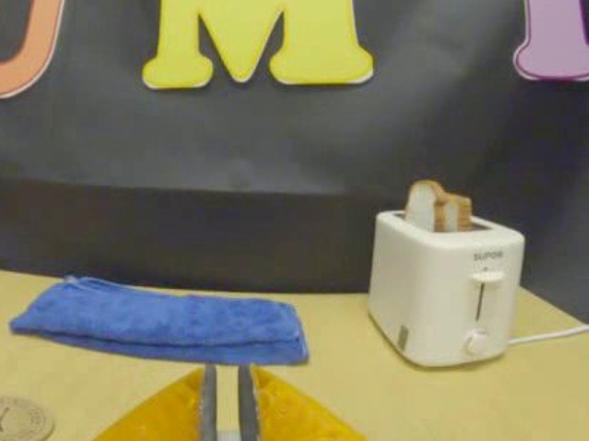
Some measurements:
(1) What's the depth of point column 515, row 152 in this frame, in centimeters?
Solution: The camera is 61.6 centimeters from point column 515, row 152.
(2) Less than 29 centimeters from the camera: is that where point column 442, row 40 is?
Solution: No
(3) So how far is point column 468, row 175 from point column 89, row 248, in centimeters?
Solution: Around 60.0 centimeters, point to point.
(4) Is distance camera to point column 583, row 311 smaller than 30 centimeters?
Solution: No
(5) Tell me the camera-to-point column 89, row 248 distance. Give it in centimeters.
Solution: Roughly 71.5 centimeters.
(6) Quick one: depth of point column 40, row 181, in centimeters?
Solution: About 69.2 centimeters.
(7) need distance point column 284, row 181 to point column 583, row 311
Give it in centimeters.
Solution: 53.9 centimeters or so.
